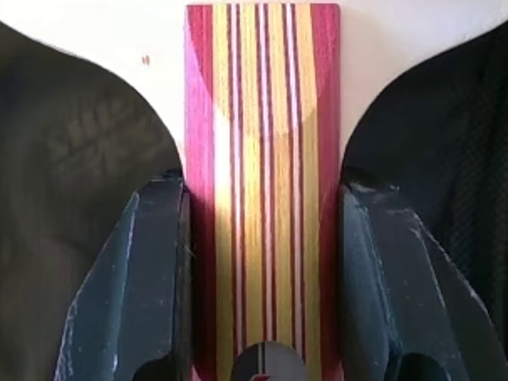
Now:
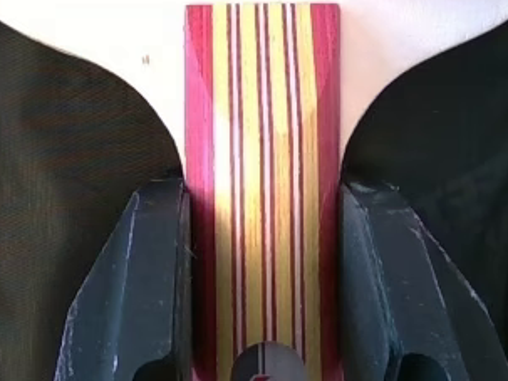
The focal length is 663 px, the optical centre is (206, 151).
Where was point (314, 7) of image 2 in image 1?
moved
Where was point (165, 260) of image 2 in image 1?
on the gripper
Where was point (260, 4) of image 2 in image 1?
moved
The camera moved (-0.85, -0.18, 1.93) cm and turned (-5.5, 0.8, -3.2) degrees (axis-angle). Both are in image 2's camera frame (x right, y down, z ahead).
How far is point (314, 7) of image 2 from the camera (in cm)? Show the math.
Match in image 1: it moved, so can't triangulate
Depth ≈ 10.1 cm
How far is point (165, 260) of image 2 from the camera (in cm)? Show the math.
Match in image 1: it moves with the camera, so can't triangulate
Depth ≈ 8.8 cm
